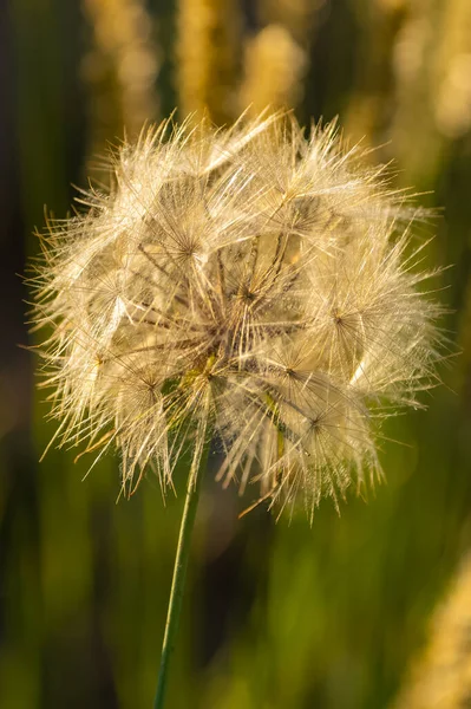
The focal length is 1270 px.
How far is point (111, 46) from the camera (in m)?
0.320
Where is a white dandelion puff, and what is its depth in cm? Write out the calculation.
Location: (235, 310)
Endpoints: (33, 285), (437, 331)
Apparent span = √((437 - 33)² + (331 - 285)²) = 407 px
True span ≈ 7.7 cm
Distance from the camera = focal length × true span / apparent span = 1270 × 7.7 / 407 = 24.0 cm
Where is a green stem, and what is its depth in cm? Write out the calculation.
Location: (180, 576)
Endpoints: (158, 708), (198, 450)
Apparent span = √((198 - 158)² + (708 - 450)²) = 261 px
True span ≈ 4.3 cm
Distance from the camera = focal length × true span / apparent span = 1270 × 4.3 / 261 = 20.9 cm
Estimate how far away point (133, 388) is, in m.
0.232
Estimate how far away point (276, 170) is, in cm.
24.9
